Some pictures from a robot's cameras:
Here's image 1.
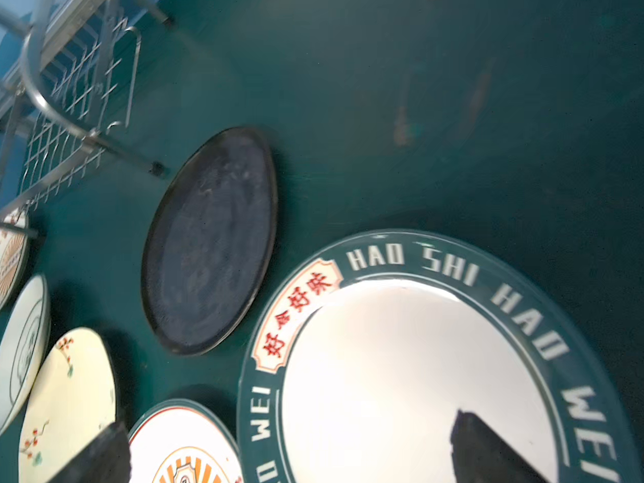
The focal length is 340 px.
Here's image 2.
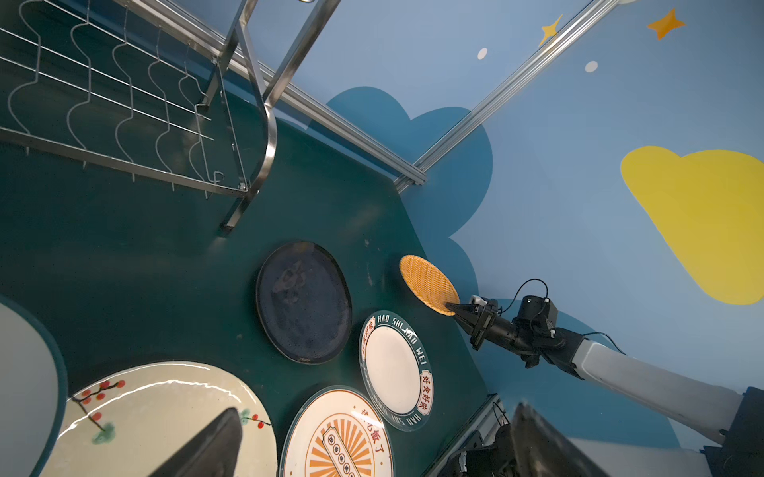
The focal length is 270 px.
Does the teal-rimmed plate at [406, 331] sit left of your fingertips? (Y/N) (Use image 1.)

N

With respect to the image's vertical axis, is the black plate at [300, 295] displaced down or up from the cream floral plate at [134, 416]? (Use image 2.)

up

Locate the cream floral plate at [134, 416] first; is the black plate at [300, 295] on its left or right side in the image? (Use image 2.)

right

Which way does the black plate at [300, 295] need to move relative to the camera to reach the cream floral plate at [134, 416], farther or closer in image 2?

closer

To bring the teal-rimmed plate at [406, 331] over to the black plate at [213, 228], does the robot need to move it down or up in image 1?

up

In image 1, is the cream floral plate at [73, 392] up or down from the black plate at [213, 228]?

down

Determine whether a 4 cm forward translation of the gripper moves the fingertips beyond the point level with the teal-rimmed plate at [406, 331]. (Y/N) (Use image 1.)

N

